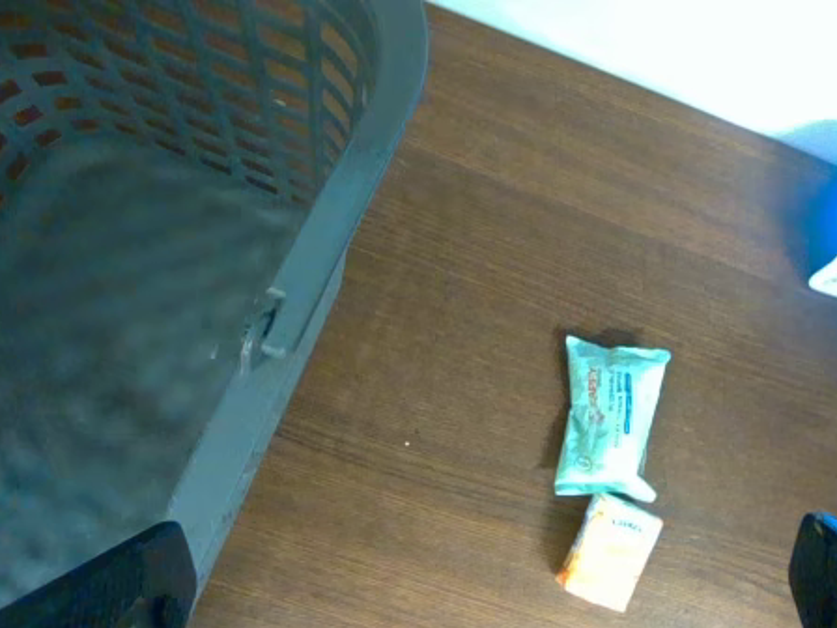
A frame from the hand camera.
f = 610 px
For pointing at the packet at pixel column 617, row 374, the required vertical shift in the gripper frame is down.
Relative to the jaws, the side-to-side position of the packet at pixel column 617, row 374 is 4 inches to the right.
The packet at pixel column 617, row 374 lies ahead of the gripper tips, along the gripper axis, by 14 inches.
